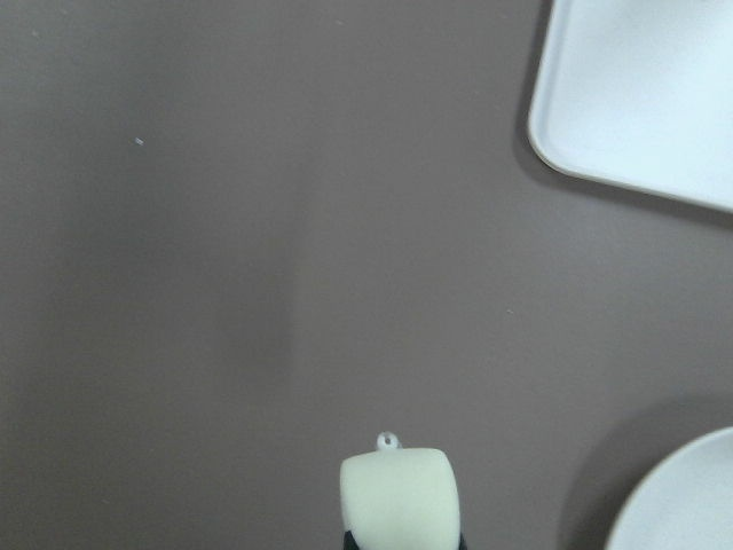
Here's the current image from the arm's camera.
[request] How distant is the spot @ [401, 495] from point [698, 463] in cm? A rough figure will do.
[reply] 27 cm
[request] how far away is point [504, 384] from the camera in this shot
(in cm) A rough figure will do.
[reply] 33 cm
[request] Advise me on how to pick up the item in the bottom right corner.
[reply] Grip it gently by its rim and keep it level as you lift.
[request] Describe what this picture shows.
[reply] A plain grey-brown surface seen from above, with a white round-cornered object at the top right, part of a white rounded object at the bottom right, and a pale blocky tip at the bottom edge that is probably part of the gripper.
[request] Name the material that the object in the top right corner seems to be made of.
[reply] Probably smooth plastic or ceramic
